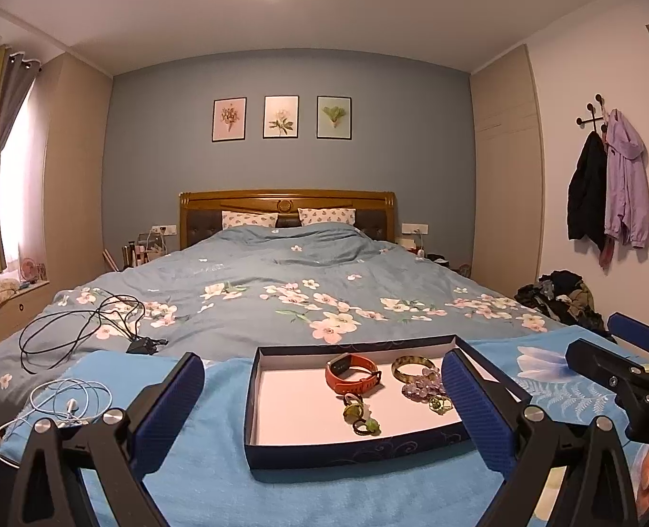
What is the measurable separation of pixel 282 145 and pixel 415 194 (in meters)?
1.228

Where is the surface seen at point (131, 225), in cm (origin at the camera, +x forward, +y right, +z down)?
(229.9, -179.4, -36.3)

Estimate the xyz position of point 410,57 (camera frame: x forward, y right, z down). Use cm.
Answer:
(220.8, 82.0, -196.2)

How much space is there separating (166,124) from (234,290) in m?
2.209

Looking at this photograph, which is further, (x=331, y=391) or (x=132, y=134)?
(x=132, y=134)

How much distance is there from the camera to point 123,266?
7.612 ft

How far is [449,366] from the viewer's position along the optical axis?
10.4cm

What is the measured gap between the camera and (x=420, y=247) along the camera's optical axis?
8.349 feet

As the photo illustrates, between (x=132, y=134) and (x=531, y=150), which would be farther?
(x=132, y=134)

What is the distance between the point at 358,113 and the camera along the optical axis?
2299 mm

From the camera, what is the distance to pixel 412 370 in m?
0.372

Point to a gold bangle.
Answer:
(410, 366)

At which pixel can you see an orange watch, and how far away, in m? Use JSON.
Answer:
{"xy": [351, 372], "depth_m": 0.371}

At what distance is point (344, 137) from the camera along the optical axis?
2331 millimetres

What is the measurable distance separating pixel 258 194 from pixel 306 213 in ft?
1.447

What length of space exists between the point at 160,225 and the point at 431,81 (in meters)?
2.853

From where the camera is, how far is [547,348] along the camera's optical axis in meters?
0.396

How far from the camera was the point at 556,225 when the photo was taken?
151.5cm

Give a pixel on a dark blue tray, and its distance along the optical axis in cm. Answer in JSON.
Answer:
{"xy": [357, 450], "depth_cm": 21.0}

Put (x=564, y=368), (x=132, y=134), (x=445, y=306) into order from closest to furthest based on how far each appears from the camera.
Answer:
1. (x=564, y=368)
2. (x=445, y=306)
3. (x=132, y=134)
